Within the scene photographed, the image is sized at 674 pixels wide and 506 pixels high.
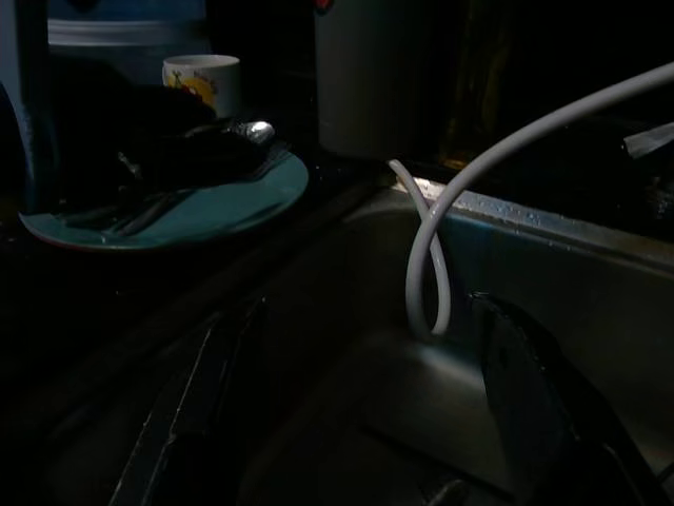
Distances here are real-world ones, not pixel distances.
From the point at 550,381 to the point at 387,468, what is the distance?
380 mm

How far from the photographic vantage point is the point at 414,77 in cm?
41.7

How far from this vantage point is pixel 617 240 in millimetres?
353

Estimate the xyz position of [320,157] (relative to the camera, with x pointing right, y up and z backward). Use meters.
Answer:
(-0.019, 0.086, -0.453)

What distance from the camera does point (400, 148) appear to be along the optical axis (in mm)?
448

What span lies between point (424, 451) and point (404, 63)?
378 mm

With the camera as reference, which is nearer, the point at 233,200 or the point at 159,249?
the point at 159,249

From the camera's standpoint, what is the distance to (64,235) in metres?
0.265

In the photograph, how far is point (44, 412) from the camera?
202 mm

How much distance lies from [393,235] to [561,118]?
0.195 metres

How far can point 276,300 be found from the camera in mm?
341

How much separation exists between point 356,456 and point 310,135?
13.92 inches

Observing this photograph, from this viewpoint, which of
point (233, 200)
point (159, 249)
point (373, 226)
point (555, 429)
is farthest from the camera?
point (373, 226)

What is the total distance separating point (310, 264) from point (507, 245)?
0.606 feet

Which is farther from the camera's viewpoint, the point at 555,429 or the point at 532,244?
the point at 532,244

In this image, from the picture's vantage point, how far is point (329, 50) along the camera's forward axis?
41.3 cm

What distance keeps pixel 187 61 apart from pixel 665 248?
1.719ft

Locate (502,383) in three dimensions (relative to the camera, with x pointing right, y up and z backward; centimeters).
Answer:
(3.5, -3.1, -8.9)

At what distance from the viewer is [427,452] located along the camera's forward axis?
41.5cm

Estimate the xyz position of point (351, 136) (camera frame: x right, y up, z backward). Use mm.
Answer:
(13, 106, -441)

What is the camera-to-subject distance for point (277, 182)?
357 mm

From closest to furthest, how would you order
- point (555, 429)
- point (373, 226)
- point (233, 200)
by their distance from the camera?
point (555, 429)
point (233, 200)
point (373, 226)
